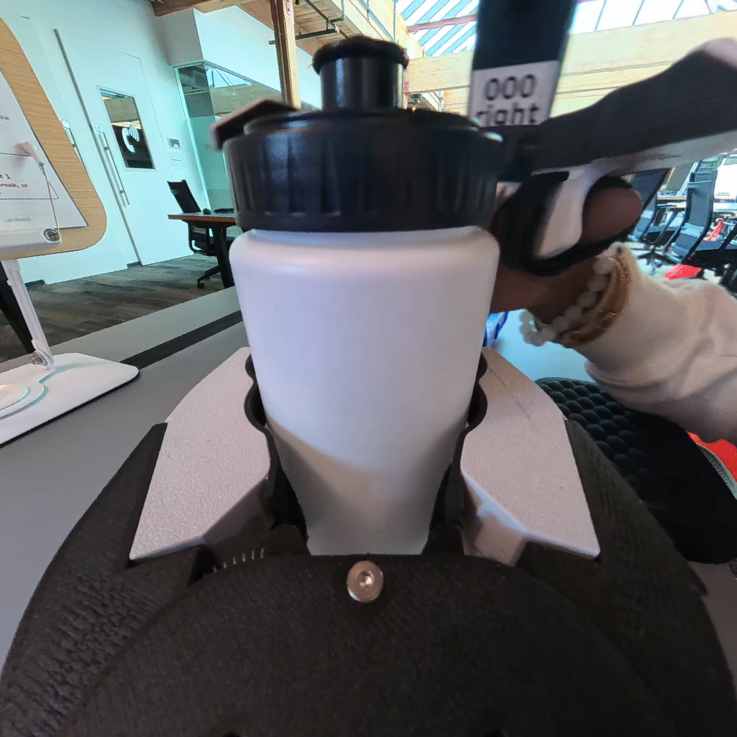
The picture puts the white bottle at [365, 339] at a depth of 6.4 centimeters.
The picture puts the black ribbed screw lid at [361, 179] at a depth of 5.4 centimeters.
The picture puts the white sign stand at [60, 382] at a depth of 36.4 centimeters.
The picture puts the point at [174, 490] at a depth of 6.8 centimeters.
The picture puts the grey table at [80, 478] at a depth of 24.4 centimeters.
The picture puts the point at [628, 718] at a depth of 3.7 centimeters.
